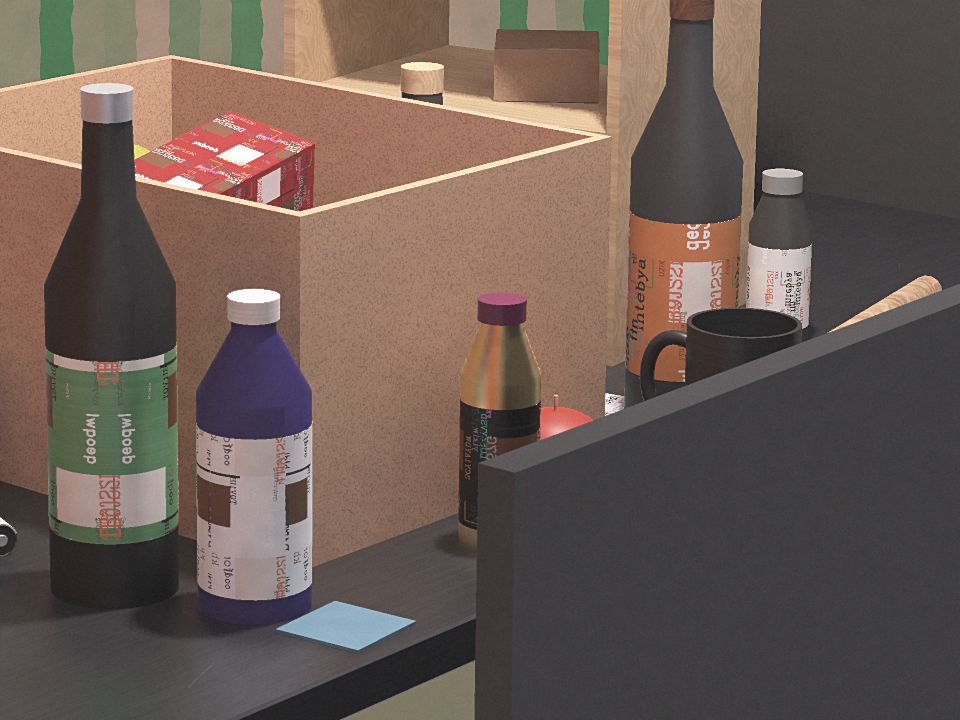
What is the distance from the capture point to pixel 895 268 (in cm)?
278.0

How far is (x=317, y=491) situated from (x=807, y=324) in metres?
0.61

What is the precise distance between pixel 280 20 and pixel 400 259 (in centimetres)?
325.7

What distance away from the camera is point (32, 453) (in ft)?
7.18

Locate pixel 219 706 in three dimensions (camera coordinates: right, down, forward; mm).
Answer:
(-141, 187, 1846)

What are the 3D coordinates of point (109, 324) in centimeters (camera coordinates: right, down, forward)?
(-21.1, -2.0, 194.1)

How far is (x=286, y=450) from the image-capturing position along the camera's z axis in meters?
1.95

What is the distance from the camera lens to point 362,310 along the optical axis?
80.88 inches

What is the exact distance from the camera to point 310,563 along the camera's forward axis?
78.16 inches

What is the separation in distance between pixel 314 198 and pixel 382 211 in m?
0.34

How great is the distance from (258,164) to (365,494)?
241mm

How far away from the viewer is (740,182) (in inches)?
90.62

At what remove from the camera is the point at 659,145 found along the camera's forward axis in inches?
89.89

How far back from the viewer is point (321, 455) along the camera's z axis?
2050 millimetres

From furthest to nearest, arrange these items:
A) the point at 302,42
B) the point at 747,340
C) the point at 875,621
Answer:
the point at 302,42 → the point at 747,340 → the point at 875,621

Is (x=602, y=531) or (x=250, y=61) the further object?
(x=250, y=61)
